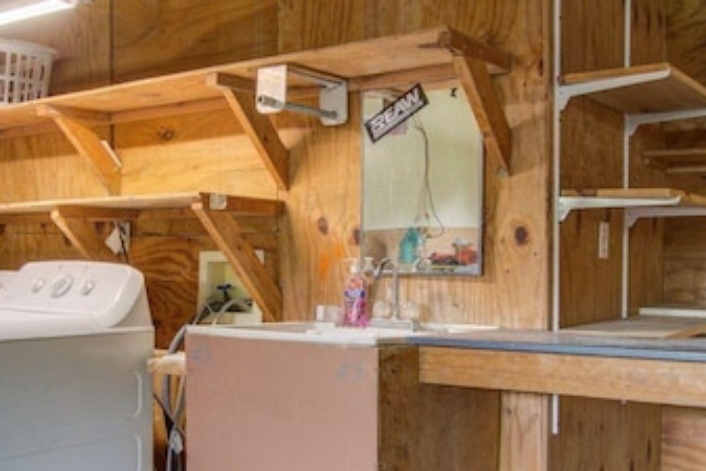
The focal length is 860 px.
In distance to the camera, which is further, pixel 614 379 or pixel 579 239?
pixel 579 239

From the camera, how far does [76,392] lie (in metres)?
2.34

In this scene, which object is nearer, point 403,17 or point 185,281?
point 403,17

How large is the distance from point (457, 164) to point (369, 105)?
13.6 inches

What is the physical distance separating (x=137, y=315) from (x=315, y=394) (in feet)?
2.69

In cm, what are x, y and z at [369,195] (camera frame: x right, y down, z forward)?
(5, -12, 264)

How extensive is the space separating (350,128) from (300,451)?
3.57 feet

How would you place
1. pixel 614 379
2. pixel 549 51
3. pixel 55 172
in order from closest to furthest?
pixel 614 379 → pixel 549 51 → pixel 55 172

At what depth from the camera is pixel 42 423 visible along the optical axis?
7.37 feet

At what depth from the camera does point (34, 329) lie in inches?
88.4

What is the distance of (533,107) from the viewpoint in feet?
7.94

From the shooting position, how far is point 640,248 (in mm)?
3045

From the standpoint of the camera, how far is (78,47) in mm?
3470

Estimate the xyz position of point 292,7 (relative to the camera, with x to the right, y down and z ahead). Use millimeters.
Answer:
(-200, -737, 2843)

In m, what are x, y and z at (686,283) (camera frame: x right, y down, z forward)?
(1.21, 0.18, 3.23)

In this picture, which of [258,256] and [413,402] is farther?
[258,256]

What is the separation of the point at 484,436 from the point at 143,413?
1005 mm

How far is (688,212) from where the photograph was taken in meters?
2.81

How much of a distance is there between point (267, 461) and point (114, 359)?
0.65 metres

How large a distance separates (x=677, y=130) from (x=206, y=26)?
1.76 meters

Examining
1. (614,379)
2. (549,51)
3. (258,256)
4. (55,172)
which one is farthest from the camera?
(55,172)

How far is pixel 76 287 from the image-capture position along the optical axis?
2.62 m

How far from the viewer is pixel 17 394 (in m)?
2.19
